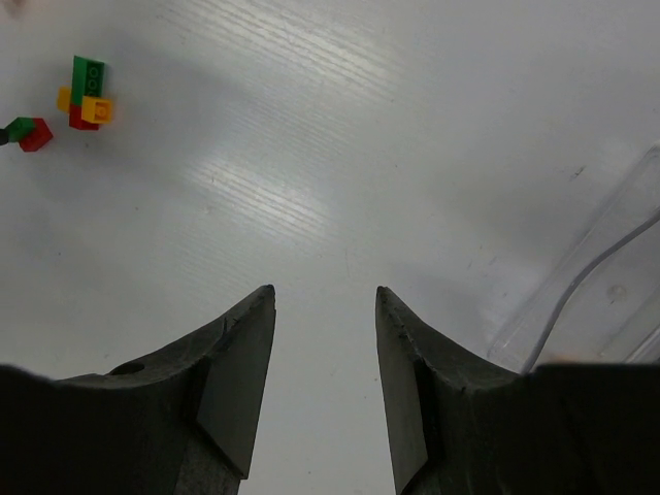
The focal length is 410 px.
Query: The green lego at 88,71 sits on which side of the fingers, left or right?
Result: left
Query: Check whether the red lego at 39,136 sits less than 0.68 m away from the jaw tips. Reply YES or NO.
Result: YES.
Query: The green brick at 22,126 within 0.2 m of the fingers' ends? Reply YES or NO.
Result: NO.
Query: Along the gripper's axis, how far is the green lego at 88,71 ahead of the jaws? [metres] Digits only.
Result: 0.181
